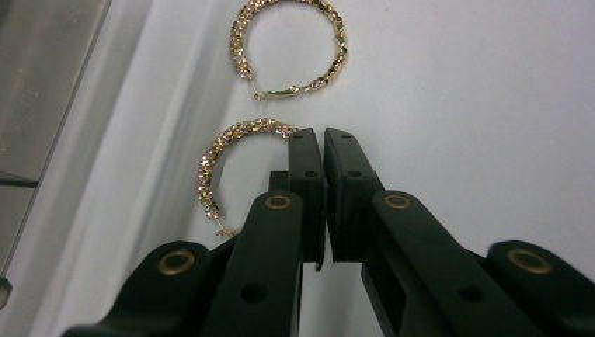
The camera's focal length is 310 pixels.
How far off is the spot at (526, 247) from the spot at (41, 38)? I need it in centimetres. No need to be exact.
18 centimetres
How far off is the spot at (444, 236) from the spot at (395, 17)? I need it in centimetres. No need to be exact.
9 centimetres
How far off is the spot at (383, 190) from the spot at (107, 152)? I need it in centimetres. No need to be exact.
10 centimetres
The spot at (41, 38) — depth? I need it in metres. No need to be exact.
0.12 metres
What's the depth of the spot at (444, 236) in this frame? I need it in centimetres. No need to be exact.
6 centimetres
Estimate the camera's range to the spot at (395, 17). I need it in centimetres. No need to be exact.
12 centimetres
